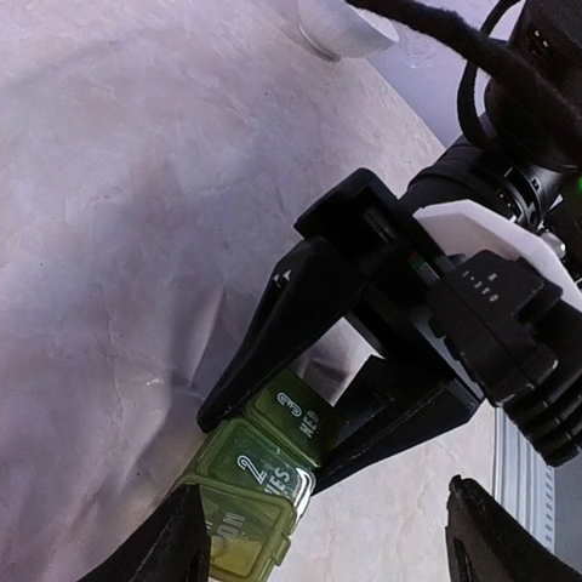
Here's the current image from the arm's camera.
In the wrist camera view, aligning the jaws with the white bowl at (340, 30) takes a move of 2 cm right and 15 cm up.
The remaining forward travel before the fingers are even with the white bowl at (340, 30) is 36 cm.
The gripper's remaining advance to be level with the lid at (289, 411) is 6 cm.
